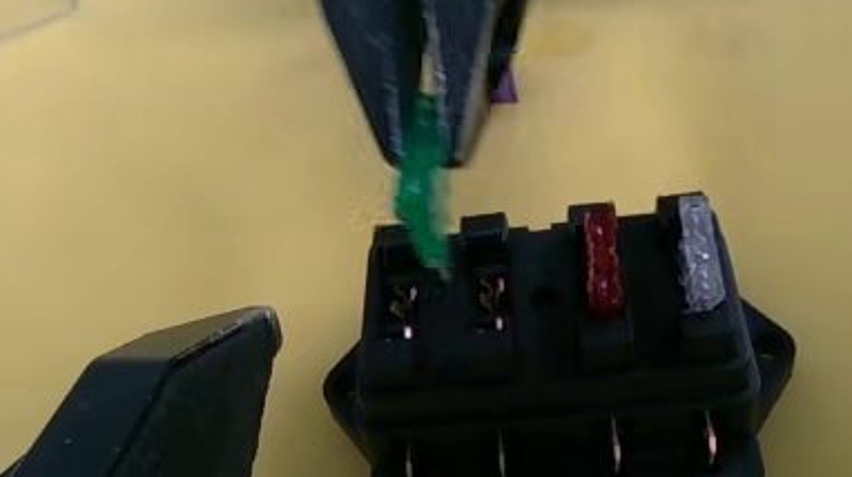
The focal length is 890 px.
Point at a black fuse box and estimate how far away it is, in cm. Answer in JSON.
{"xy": [587, 373], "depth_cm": 12.8}
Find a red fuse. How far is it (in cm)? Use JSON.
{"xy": [603, 224], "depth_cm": 13.6}
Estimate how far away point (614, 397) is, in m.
0.128
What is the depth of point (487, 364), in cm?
12.9
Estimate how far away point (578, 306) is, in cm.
13.4
